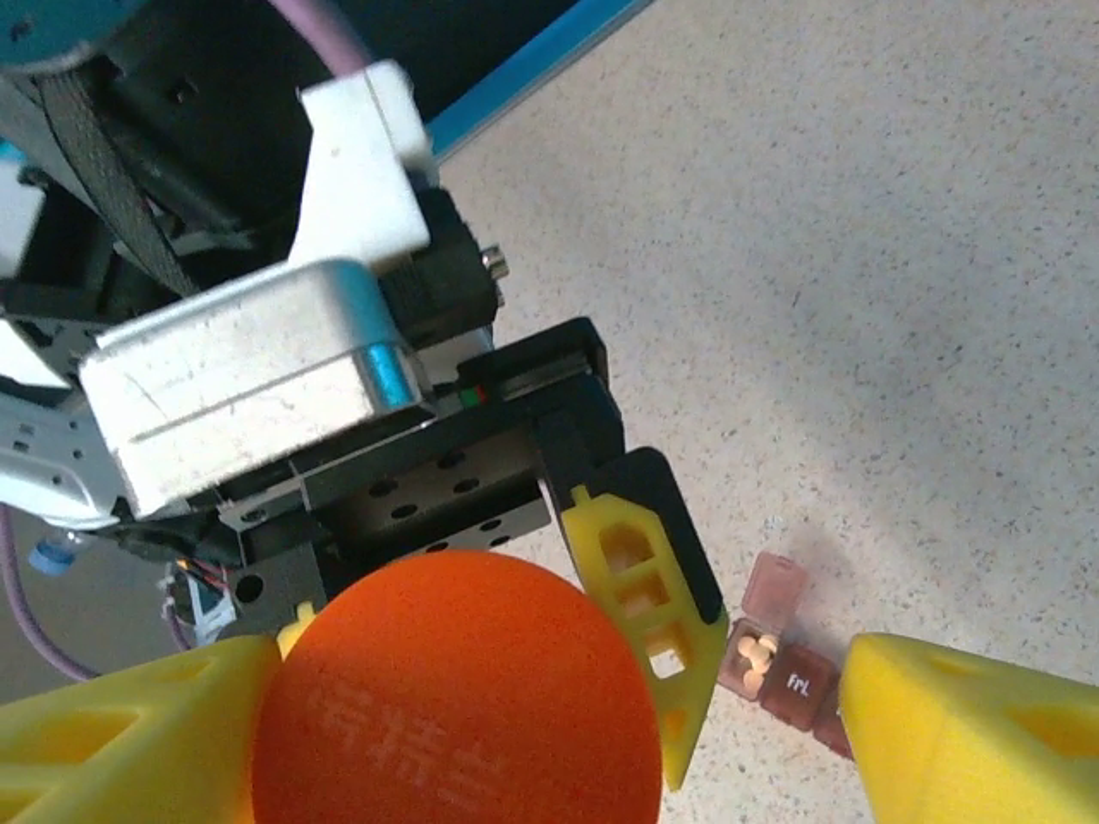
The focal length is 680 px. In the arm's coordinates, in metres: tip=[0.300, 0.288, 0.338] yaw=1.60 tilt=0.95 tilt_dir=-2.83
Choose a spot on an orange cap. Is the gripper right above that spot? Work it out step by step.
Orange cap: at (464, 687)
Going straight down, the gripper lands at: (562, 668)
Offset right in the image: about -0.006 m
Offset up in the image: about -0.004 m
Image right, in the arm's axes = (cos(yaw), sin(yaw)) = (cos(1.60), sin(1.60)) = (-0.029, 1.000)
Image up, in the arm's axes = (-sin(yaw), cos(yaw)) = (-1.000, -0.029)
Move = offset right * image right + offset up * image up = -0.006 * (-0.029, 1.000) + (-0.004) * (-1.000, -0.029) = (0.004, -0.006) m
Goal = tip + move = (0.300, 0.288) + (0.004, -0.006) = (0.304, 0.282) m
Distance to move = sqrt(0.004^2 + (-0.006)^2) = 0.007 m
Lined up (within 0.02 m)? 0.007 < 0.02, so yes
